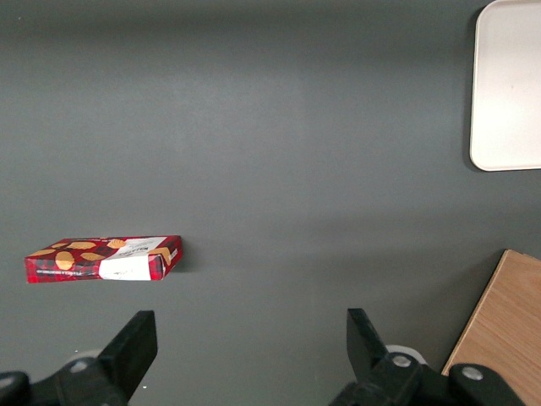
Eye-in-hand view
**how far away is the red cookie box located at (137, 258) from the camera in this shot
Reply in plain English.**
The distance from the camera to the red cookie box located at (137, 258) is 0.472 m.

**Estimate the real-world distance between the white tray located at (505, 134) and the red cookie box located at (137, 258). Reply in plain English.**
The white tray located at (505, 134) and the red cookie box located at (137, 258) sit about 0.620 m from each other.

